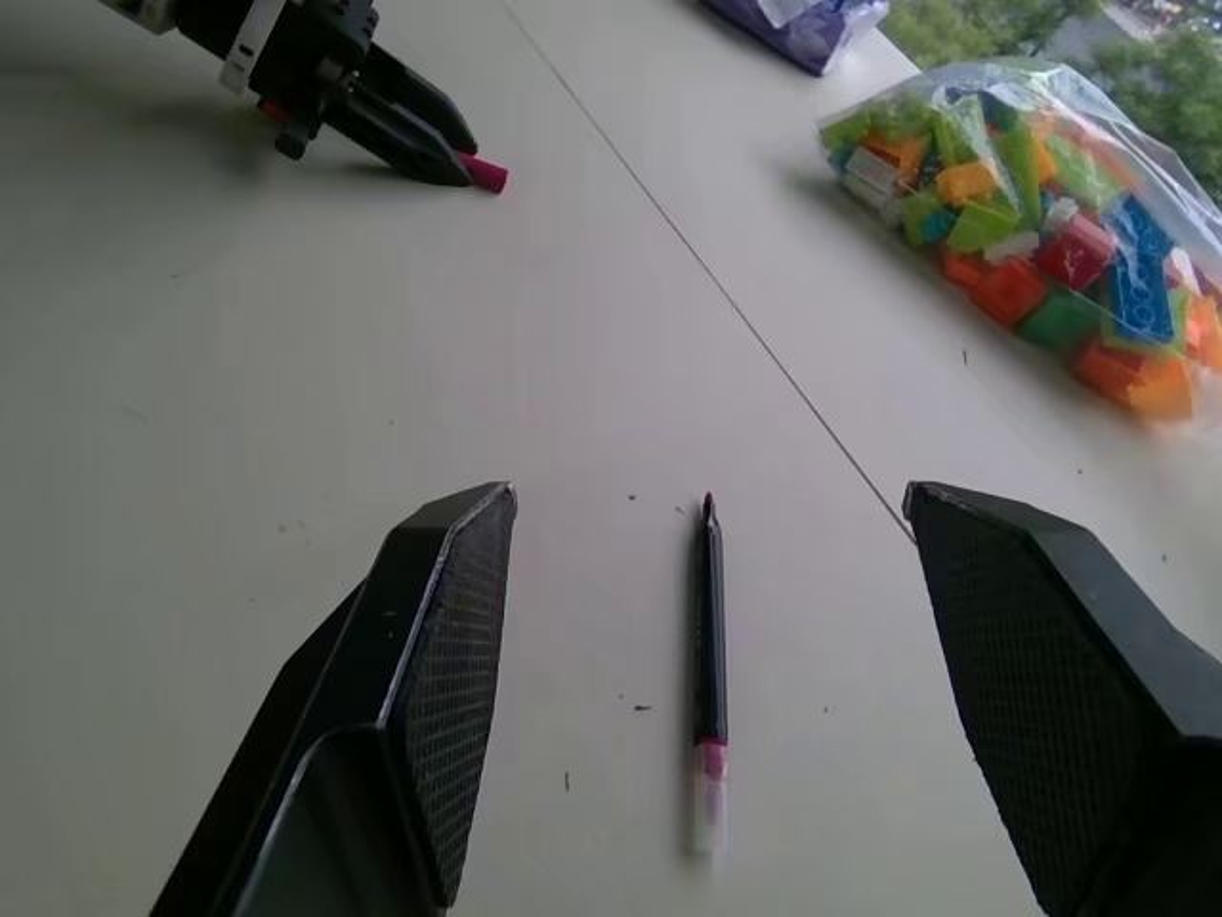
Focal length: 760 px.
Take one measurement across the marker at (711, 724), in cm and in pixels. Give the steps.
True span: about 12.6 cm
Endpoints: (711, 495), (711, 854)
Apparent span = 854 - 495 = 359 px
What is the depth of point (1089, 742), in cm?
6.4
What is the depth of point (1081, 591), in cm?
6.8
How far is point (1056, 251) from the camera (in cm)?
42.3
